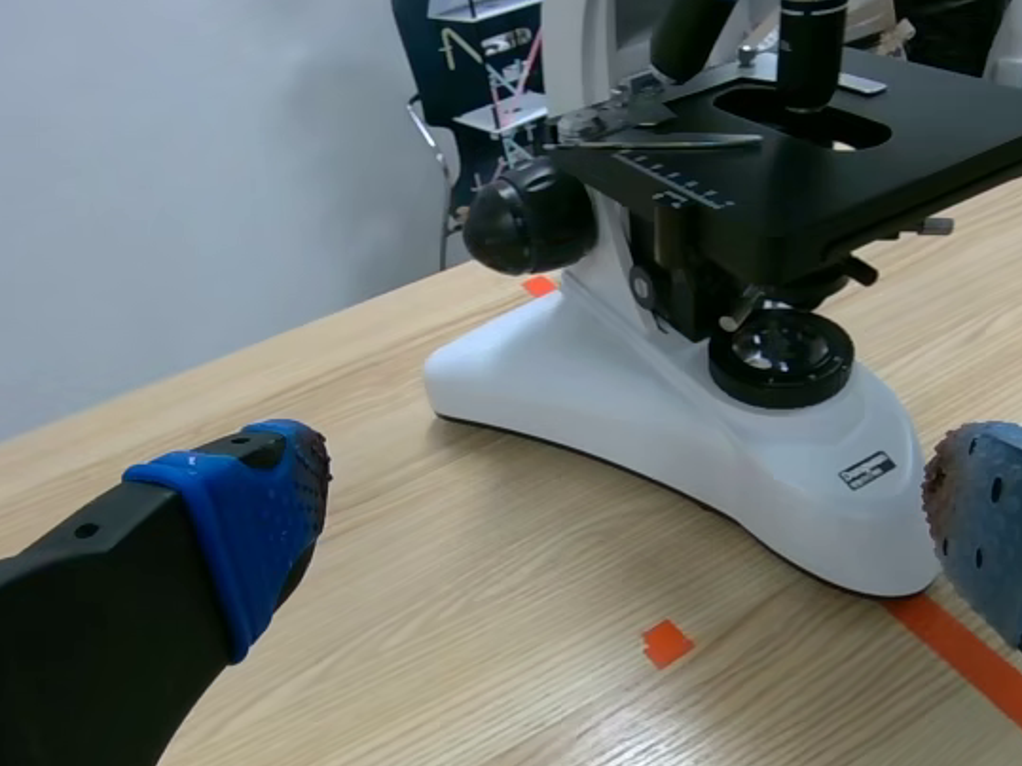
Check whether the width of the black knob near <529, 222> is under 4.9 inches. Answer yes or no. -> yes
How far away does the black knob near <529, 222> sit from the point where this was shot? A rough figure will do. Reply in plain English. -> 14 inches.
